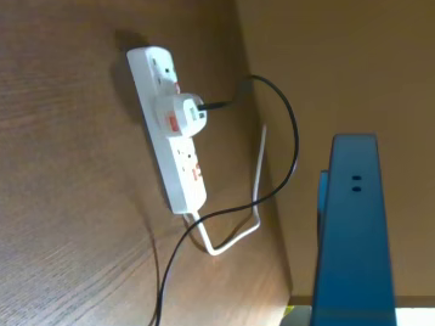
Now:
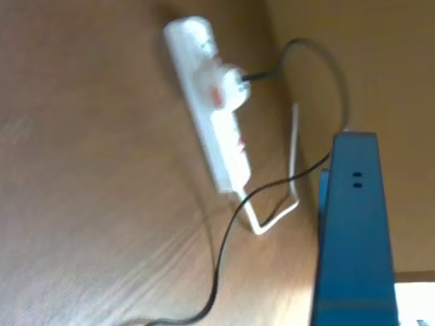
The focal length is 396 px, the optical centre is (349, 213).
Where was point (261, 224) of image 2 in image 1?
[217, 246]
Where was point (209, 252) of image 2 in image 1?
[155, 274]
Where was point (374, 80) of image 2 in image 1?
[342, 109]
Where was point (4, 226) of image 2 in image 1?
out of view
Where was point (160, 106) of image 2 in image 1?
[115, 131]
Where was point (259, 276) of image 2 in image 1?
[211, 297]
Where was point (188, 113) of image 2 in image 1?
[147, 138]
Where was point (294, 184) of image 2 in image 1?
[257, 206]
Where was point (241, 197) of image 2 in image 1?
[195, 218]
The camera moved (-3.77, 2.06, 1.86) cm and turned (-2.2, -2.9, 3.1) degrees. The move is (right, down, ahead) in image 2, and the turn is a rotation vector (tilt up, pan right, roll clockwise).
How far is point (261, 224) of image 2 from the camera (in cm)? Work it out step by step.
Same point in image 1: (217, 246)
Lens distortion: small
Corrected for the turn = (217, 246) rotated by (2.2, 2.9, -3.1) degrees = (241, 237)
Parallax in x = 241 - 261 = -20 px
Pixels from centre = 241 - 349 = -108 px
Depth = (focal length * move right - pixels from centre * move ahead) / parallax = (396 * (-3.77) - (-108) * 1.86) / (-20) = (-1492.92 - (-200.88)) / (-20) = -1292.04 / (-20) = 64.6 cm
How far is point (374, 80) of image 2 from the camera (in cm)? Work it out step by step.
Same point in image 1: (342, 109)
Lens distortion: small
Corrected for the turn = (342, 109) rotated by (2.2, 2.9, -3.1) degrees = (356, 93)
Parallax in x = 356 - 374 = -18 px
Pixels from centre = 356 - 349 = 7 px
Depth = (focal length * move right - pixels from centre * move ahead) / parallax = (396 * (-3.77) - 7 * 1.86) / (-18) = (-1492.92 - 13.02) / (-18) = -1505.94 / (-18) = 83.7 cm
